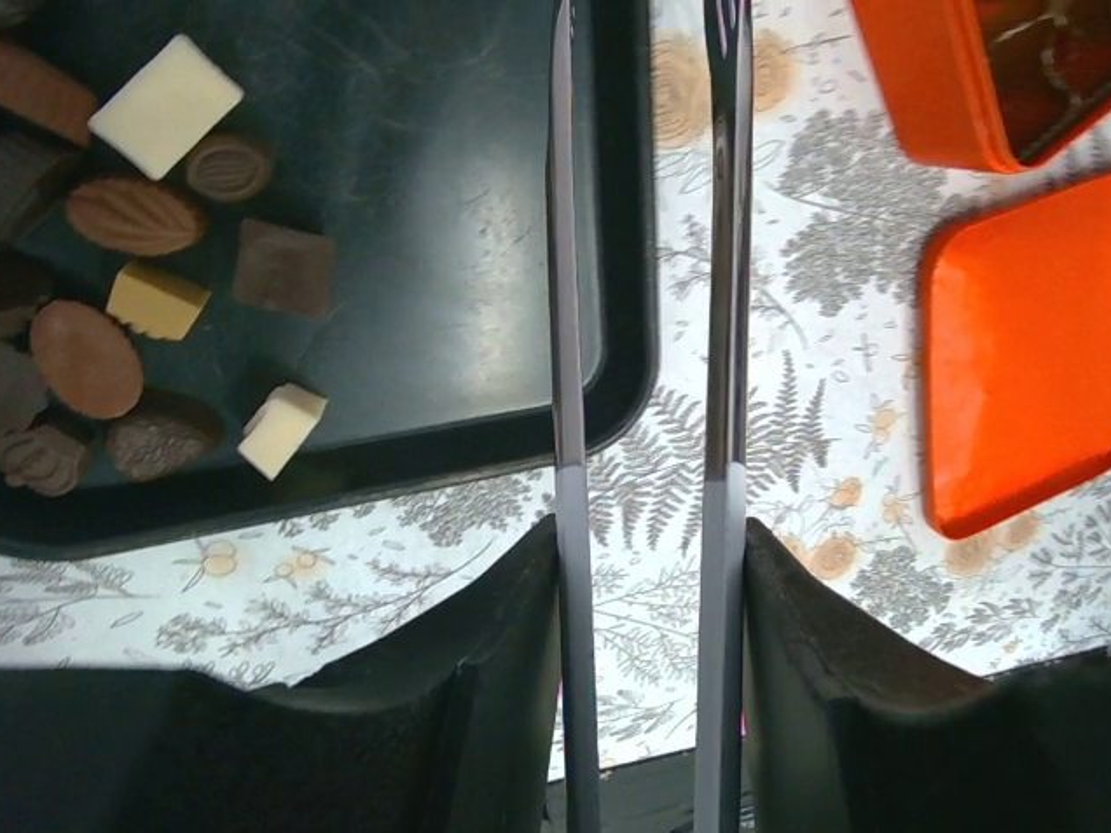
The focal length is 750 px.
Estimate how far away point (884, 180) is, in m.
0.340
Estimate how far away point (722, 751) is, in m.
0.117
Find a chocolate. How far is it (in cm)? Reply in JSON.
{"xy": [287, 257], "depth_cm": 23.9}
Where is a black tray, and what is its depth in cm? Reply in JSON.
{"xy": [395, 86], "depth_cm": 24.9}
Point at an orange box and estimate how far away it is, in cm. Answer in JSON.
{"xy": [1022, 44], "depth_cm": 30.8}
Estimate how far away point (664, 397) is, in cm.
33.5
